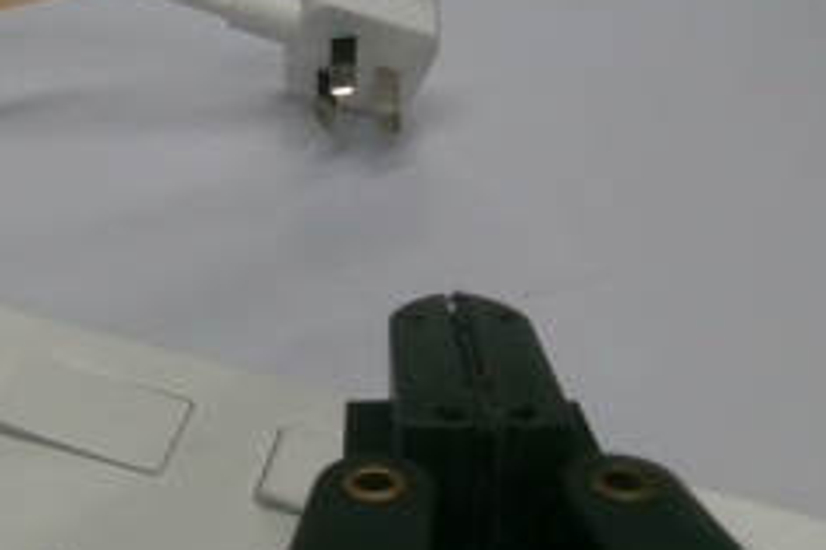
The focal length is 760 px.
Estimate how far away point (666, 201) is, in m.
0.20
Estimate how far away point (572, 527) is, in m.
0.07
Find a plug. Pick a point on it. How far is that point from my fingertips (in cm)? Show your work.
Where the fingertips would meet: at (440, 369), depth ≈ 11.4 cm
Plug: at (362, 29), depth ≈ 18.7 cm
Ahead = object depth - fingertip depth = 18.7 - 11.4 = 7.3 cm
Right of the fingertips ≈ -1.3 cm
Down from the fingertips ≈ -7.9 cm
Total distance = sqrt(ahead^2 + right^2 + down^2) = sqrt(7.3^2 + (-1.3)^2 + (-7.9)^2) = 10.8 cm
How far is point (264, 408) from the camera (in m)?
0.12
